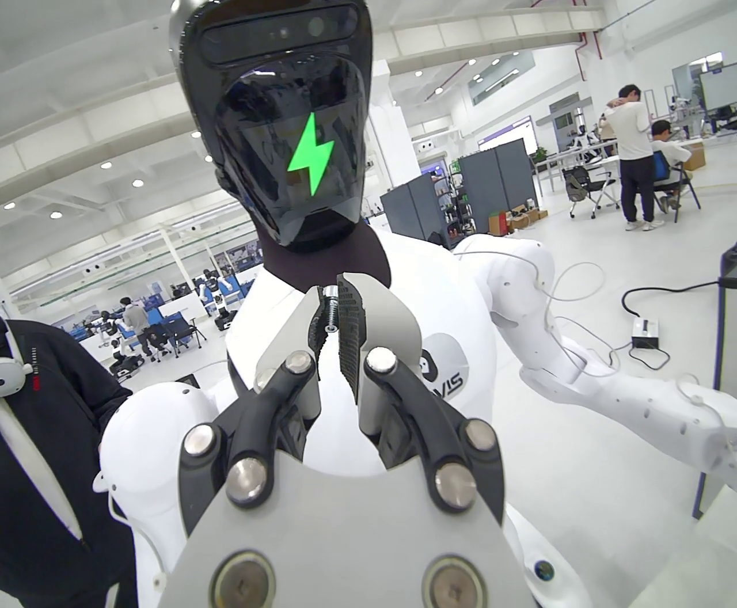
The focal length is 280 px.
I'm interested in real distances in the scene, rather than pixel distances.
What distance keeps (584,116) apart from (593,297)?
5972 millimetres

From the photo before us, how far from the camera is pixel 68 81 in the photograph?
123.62 inches

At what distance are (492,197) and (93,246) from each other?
7741mm

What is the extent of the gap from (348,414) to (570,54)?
27.880 feet

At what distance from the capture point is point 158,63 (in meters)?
3.483

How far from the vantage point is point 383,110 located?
16.572 ft

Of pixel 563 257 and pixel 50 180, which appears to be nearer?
pixel 563 257

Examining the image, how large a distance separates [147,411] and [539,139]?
8.141 metres

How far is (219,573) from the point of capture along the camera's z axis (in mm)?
46

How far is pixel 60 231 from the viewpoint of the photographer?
5.445 m

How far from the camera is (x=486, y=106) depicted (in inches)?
247.79

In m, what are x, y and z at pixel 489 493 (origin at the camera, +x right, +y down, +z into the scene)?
(0.031, 0.044, 0.059)

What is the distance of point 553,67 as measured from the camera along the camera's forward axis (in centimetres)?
539.7

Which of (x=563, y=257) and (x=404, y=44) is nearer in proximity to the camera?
(x=563, y=257)

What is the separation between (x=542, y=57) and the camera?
5.454 meters

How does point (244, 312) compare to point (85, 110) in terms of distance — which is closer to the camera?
point (244, 312)

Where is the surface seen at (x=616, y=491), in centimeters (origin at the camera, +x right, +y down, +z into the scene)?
(102.9, 74.6, 95.2)
